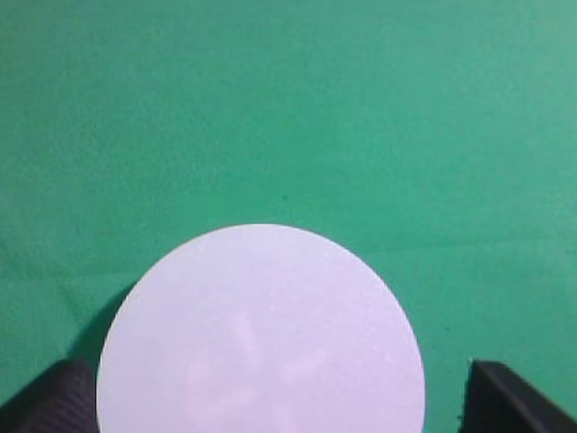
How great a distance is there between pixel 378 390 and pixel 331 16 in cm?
16.2

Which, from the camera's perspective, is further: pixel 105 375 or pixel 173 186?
pixel 173 186

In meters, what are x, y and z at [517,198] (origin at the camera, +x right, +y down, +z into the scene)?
(0.093, -0.007, 0.274)

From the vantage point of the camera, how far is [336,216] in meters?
0.27

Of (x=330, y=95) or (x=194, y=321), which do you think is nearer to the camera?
(x=194, y=321)

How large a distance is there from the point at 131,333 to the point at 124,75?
114 mm

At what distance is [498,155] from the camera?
0.919 feet

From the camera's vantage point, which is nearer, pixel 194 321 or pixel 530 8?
pixel 194 321

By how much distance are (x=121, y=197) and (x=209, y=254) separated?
0.05 metres

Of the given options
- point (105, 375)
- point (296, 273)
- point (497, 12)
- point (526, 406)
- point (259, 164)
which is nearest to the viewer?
point (526, 406)

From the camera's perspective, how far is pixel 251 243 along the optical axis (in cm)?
25.3

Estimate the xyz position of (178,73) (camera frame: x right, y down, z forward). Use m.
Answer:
(-0.047, -0.061, 0.287)

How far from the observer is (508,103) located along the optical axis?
28.8cm

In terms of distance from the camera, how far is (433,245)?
267mm

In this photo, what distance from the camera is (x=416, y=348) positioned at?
25.1cm

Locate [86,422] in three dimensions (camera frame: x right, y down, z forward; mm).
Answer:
(-34, 35, 112)

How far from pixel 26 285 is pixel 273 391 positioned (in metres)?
0.10

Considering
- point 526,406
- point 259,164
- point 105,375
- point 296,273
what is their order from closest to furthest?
1. point 526,406
2. point 105,375
3. point 296,273
4. point 259,164

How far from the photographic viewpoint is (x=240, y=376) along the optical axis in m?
0.24

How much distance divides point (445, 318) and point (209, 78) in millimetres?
139

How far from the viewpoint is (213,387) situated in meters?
0.24

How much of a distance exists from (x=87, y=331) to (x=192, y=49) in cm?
12.8

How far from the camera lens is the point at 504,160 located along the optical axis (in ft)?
0.92
